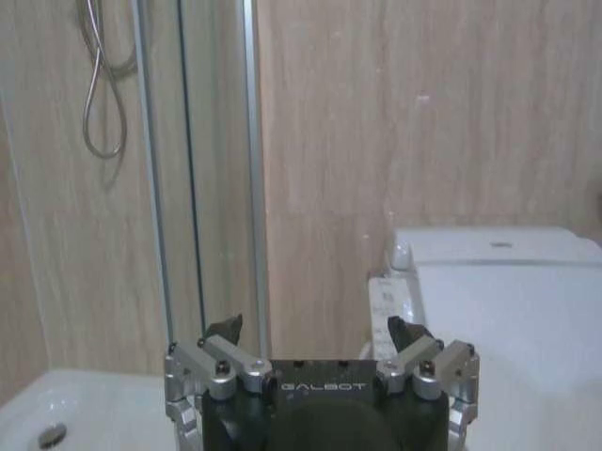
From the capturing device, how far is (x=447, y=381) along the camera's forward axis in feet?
0.49

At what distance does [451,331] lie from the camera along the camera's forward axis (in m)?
0.52

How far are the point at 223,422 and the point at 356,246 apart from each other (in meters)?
0.84

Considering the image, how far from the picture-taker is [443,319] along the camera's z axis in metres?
0.54

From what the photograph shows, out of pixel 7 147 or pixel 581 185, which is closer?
pixel 581 185

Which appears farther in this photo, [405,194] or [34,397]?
[34,397]

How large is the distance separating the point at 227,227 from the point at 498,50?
854 mm

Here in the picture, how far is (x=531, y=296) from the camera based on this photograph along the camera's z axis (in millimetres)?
549

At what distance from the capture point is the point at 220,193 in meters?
0.95

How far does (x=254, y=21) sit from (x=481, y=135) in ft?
2.24

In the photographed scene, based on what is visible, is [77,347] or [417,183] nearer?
[417,183]

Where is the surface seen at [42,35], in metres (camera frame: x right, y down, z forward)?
(-0.833, -0.469, 0.963)

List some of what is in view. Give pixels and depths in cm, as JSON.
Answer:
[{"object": "lid", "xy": [513, 310], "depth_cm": 53.4}]

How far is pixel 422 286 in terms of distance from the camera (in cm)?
59.6

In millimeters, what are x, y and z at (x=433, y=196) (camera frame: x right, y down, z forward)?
(375, -75, 888)

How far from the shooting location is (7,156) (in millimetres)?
1034

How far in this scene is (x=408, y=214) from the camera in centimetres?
90.6

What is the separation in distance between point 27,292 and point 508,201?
163.1 cm
